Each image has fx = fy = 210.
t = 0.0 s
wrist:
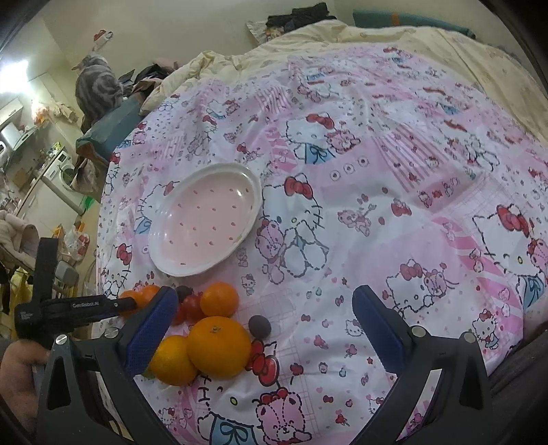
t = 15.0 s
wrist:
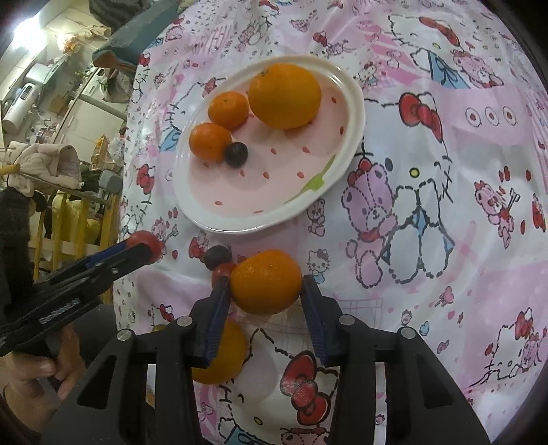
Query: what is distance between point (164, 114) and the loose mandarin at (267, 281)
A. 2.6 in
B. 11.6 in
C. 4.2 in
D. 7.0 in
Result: B.
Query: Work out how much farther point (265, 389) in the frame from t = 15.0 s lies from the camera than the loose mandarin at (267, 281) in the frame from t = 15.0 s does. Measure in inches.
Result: 0.9 in.
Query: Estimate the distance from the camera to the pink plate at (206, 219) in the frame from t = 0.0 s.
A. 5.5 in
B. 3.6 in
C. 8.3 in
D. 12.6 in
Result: D.
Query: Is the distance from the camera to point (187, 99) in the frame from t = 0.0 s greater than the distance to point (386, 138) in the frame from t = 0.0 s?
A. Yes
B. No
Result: A.
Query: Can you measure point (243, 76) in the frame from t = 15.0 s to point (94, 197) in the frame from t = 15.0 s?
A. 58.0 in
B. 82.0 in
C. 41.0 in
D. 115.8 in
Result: A.
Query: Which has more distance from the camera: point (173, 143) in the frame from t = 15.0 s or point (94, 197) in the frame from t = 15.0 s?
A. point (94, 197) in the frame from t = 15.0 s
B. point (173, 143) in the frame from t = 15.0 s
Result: A.
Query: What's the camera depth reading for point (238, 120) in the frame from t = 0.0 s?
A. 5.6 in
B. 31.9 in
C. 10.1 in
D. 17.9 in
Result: D.
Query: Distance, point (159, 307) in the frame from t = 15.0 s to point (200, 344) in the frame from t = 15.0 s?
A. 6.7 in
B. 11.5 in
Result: A.
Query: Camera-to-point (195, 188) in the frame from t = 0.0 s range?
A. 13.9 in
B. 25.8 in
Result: A.
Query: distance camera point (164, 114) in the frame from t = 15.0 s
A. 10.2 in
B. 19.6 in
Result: A.
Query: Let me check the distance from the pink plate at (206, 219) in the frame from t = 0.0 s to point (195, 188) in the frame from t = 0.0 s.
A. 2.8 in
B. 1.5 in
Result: A.
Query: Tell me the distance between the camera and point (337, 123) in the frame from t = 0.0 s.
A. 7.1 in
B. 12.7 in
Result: B.
